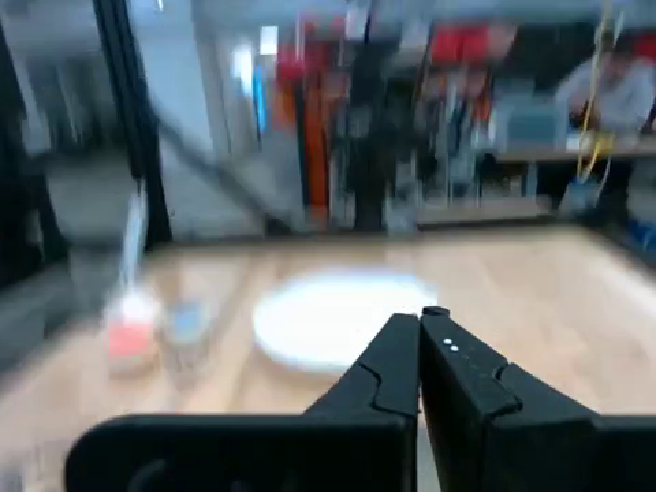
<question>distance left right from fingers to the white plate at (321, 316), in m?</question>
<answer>left 0.070</answer>
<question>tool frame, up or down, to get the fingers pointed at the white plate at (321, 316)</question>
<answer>down</answer>
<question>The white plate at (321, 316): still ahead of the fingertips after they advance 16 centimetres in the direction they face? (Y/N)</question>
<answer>Y</answer>
